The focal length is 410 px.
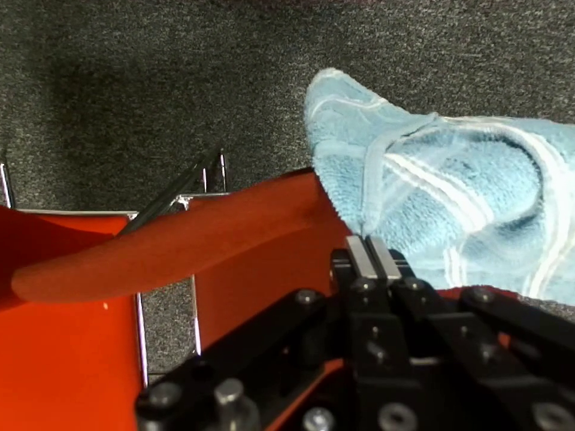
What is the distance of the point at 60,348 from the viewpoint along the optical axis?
0.556 metres

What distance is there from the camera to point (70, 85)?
90.6 centimetres

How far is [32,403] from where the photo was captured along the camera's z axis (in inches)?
22.88

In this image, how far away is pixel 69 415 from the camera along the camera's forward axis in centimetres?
58.6

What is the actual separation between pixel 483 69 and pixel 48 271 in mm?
945

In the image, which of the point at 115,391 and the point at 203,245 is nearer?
the point at 203,245

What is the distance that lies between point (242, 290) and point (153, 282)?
353mm

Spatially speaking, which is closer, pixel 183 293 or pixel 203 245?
pixel 203 245

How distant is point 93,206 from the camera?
3.211 ft

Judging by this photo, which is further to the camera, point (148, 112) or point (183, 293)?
point (183, 293)

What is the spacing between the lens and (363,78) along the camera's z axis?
35.28 inches

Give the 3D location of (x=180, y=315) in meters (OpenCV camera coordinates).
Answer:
(-0.277, 0.259, 1.063)

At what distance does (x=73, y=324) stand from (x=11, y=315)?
8.1 cm

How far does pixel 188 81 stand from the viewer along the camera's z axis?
90.2 cm

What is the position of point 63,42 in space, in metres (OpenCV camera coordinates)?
(-0.485, -0.374, 0.882)

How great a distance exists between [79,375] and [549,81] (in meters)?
1.055

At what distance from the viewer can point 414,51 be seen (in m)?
0.883

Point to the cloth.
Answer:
(475, 197)
